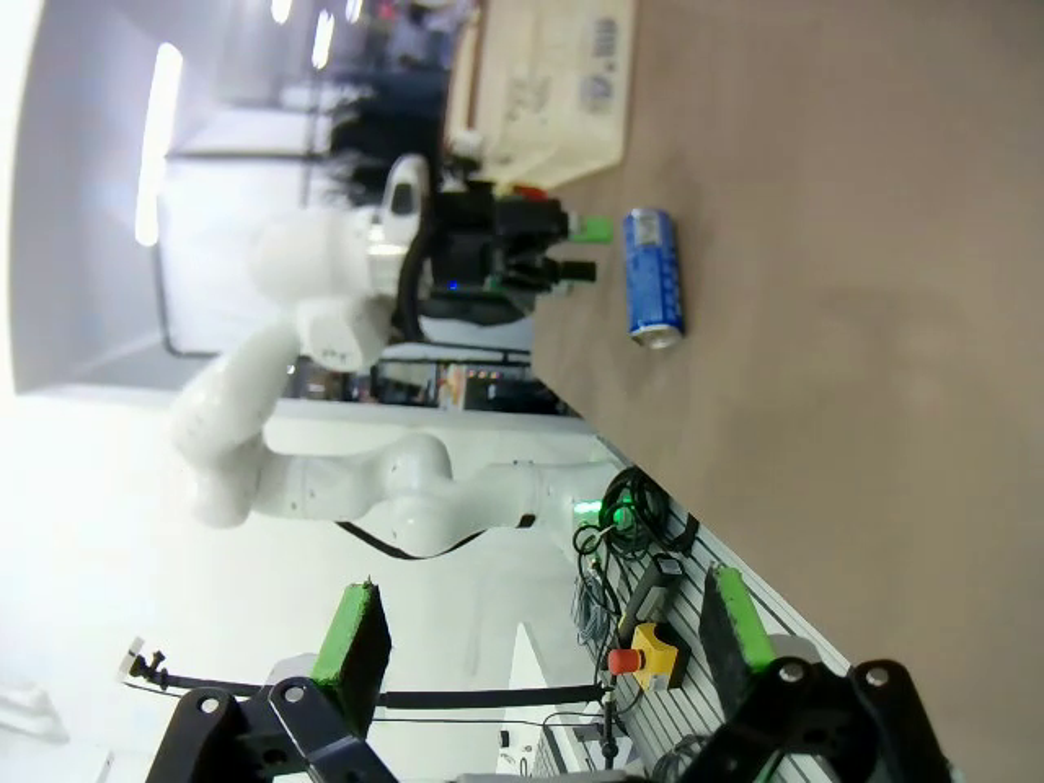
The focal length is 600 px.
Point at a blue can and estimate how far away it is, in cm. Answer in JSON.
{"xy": [653, 278], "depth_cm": 55.7}
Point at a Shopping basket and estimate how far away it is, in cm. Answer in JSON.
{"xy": [563, 98], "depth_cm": 68.6}
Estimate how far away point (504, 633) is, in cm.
202.6
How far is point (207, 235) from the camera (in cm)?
192.7
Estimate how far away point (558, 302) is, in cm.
98.7
